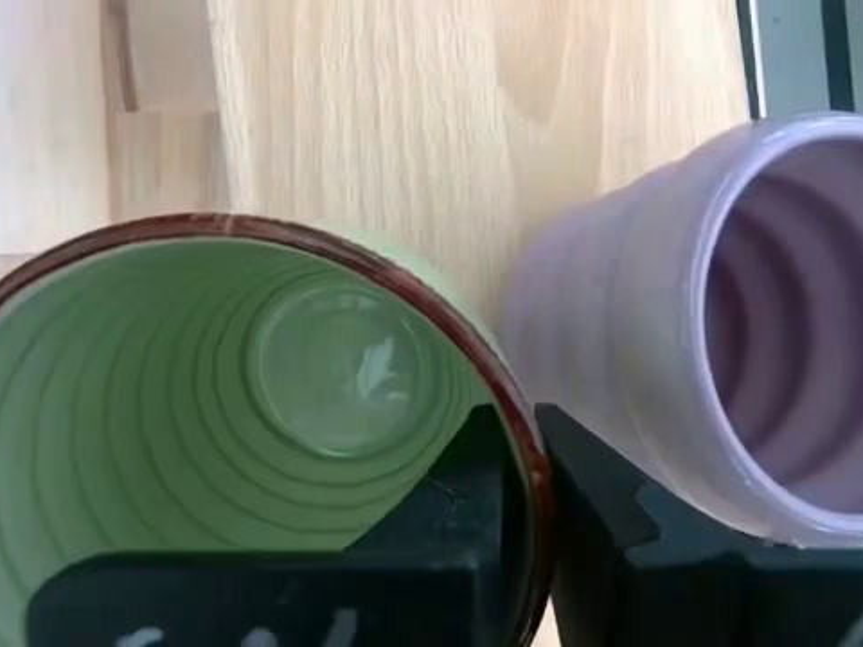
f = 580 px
Of two statements, 'the lilac mug at pixel (831, 324) is left of the centre' and 'the lilac mug at pixel (831, 324) is right of the centre', which is true, the second or the first?
the second

For the green mug at pixel (220, 414) to come late in a sideways sweep across the picture, which side should the sweep start on, right or left?
right

If a spotlight sweeping sideways lit the green mug at pixel (220, 414) first and then the lilac mug at pixel (831, 324), which way was it moving, left or right?
right

